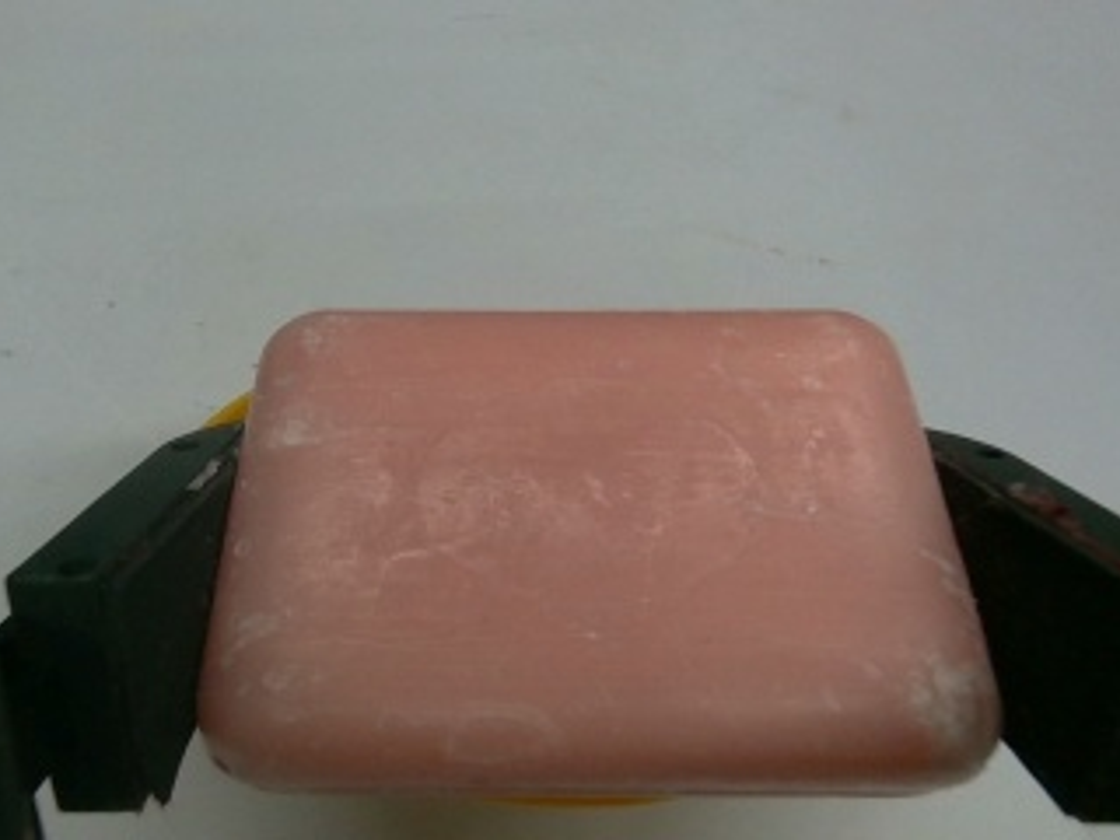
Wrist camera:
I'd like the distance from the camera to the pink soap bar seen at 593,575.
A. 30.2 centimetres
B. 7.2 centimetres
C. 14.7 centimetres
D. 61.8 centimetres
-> B
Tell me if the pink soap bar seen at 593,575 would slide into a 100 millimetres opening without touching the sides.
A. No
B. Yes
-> B
